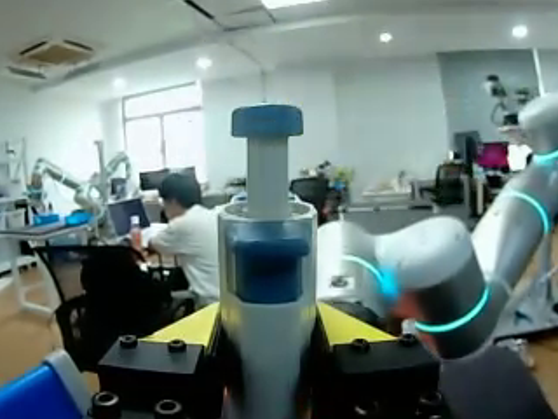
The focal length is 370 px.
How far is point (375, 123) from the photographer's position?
5.016 metres

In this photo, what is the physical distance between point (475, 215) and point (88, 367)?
4709 mm

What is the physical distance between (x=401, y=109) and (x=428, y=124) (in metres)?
0.443

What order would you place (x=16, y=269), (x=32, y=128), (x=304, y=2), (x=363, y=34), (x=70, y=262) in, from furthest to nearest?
1. (x=32, y=128)
2. (x=363, y=34)
3. (x=304, y=2)
4. (x=16, y=269)
5. (x=70, y=262)

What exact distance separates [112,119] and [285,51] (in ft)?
11.044

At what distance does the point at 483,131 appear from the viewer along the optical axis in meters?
4.745

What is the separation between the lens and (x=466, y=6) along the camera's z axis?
3.075 metres

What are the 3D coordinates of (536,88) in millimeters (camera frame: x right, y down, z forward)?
(3982, -1720, 4459)

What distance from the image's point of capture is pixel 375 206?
2678mm

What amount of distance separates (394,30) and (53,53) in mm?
3956

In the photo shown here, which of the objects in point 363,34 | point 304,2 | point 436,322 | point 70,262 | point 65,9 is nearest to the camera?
point 436,322

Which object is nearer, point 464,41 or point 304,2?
point 304,2

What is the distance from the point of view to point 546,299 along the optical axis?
6.370 feet

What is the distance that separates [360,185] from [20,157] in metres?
4.744

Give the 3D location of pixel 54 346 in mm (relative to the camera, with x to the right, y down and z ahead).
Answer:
(-1568, 1027, 2168)

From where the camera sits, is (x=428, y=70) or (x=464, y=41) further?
(x=428, y=70)

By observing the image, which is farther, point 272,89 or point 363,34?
point 272,89

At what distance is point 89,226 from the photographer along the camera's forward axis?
2.786 meters

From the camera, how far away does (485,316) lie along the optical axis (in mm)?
359

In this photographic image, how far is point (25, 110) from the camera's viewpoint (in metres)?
4.239

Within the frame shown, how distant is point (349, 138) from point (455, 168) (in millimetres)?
1555

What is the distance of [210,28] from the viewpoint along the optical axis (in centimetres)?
359.0

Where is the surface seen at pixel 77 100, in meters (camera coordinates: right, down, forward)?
(-3.322, -1.728, 5.263)
